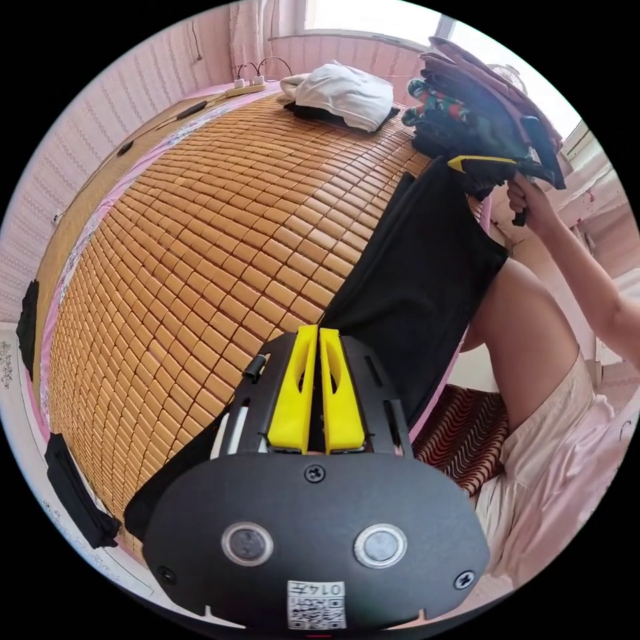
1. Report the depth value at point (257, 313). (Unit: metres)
Point (257, 313) sits about 0.255 metres away.
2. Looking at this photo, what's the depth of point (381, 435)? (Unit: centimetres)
Roughly 6.1 centimetres.
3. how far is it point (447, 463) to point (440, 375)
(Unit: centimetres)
Roughly 29.7 centimetres in a straight line.
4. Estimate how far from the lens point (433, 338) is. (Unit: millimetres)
Estimated at 249 millimetres.
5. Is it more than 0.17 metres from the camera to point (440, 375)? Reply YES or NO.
YES
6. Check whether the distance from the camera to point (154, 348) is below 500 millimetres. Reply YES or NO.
YES
